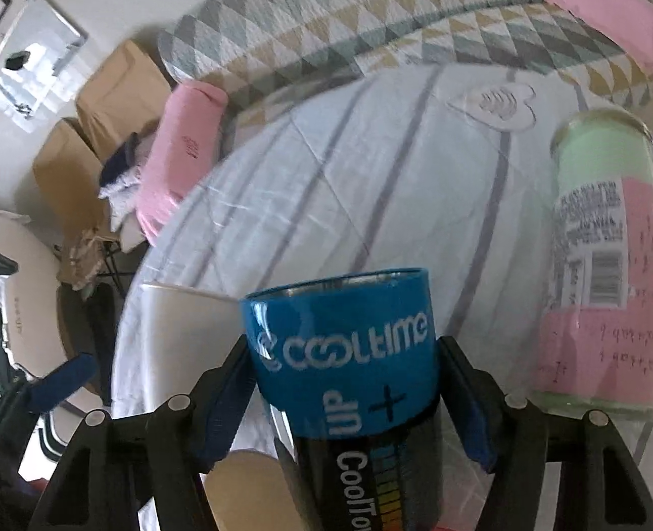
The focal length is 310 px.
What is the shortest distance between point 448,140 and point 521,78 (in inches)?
3.96

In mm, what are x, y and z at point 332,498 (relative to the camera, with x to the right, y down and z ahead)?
(1, 68, 72)

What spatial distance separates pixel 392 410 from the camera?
0.074 m

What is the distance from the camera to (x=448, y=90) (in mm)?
207

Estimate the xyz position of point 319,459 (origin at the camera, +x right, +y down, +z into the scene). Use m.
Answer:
(-0.003, 0.054, 0.074)

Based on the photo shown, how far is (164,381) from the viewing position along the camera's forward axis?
0.486 ft

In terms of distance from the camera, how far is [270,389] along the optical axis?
0.083 metres

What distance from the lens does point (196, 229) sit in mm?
266

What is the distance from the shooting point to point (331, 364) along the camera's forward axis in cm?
7.3

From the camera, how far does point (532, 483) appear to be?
4.1 centimetres

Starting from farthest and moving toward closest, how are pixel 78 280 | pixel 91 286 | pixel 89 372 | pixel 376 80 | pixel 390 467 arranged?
pixel 91 286 → pixel 78 280 → pixel 376 80 → pixel 89 372 → pixel 390 467

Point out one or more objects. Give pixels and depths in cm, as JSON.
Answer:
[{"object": "inverted blue can", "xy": [351, 401], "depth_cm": 7.2}]

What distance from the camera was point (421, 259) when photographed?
169 mm

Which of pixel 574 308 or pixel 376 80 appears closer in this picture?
pixel 574 308

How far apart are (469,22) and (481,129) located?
1.005 m

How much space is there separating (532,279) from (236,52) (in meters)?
1.124

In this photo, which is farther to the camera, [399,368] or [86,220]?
[86,220]

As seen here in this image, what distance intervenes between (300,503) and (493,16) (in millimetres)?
1290
